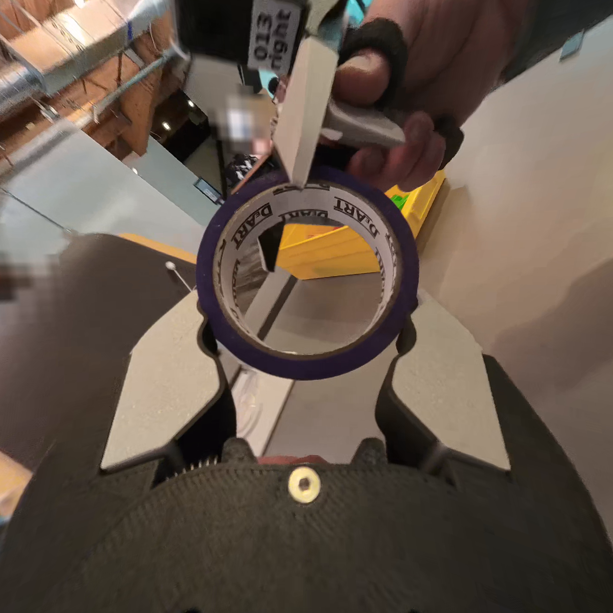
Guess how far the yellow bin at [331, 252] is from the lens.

roughly 38.5 cm

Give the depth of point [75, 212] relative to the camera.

roughly 364.5 cm

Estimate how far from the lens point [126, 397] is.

roughly 7.0 cm

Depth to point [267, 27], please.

roughly 16.4 cm

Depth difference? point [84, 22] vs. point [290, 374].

roughly 243.4 cm

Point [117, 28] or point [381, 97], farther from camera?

point [117, 28]

